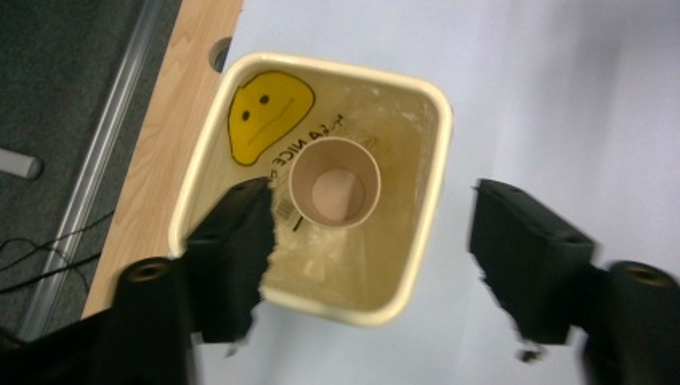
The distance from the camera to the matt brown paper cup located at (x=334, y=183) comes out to three hundred fifty-two millimetres.
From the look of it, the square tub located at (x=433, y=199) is two hundred eight millimetres from the camera.
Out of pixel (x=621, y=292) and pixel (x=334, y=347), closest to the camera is pixel (x=621, y=292).
